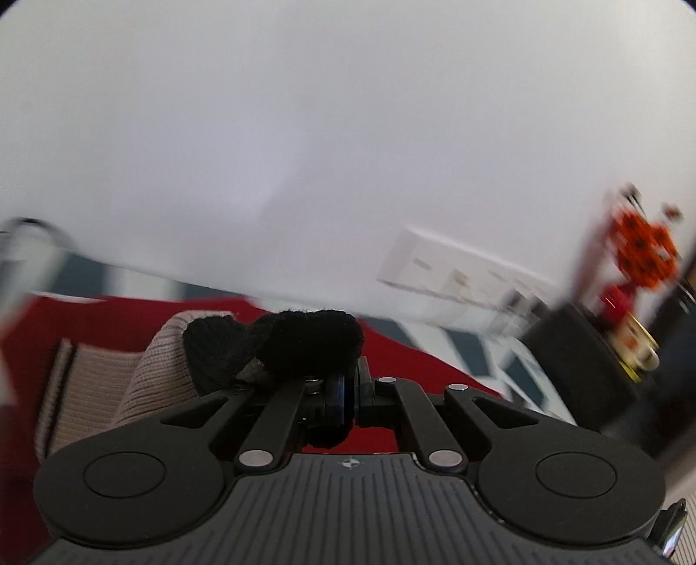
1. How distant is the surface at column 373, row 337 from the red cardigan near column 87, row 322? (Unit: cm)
It comes to 36.1 centimeters.
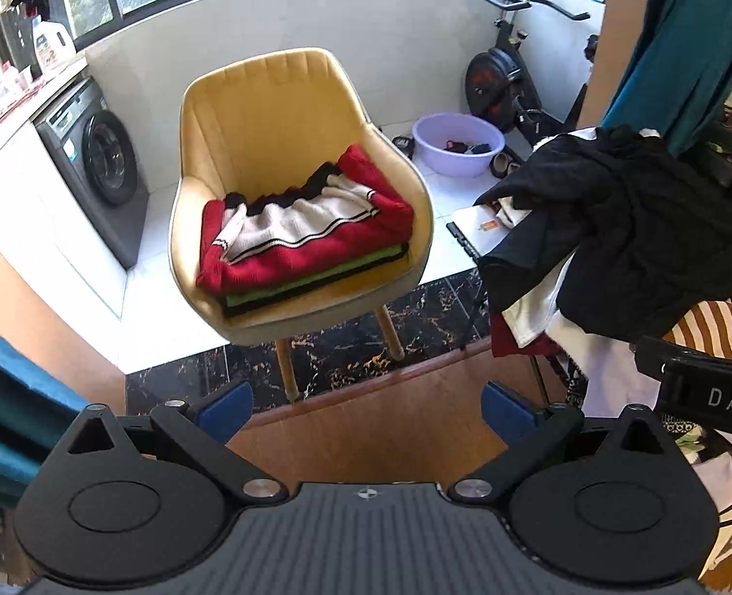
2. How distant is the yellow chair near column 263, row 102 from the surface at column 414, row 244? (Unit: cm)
It comes to 49.8 centimeters.
